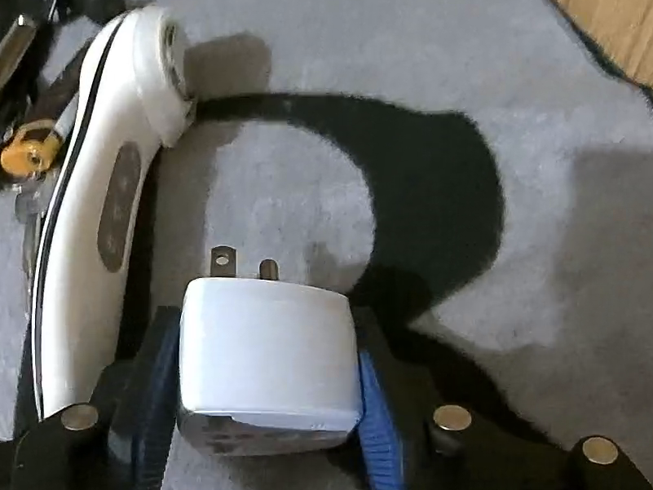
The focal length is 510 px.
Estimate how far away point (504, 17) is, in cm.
20.4
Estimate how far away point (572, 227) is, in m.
0.141
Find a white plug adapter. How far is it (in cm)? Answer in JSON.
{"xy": [266, 353], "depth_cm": 9.3}
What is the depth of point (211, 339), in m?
0.095
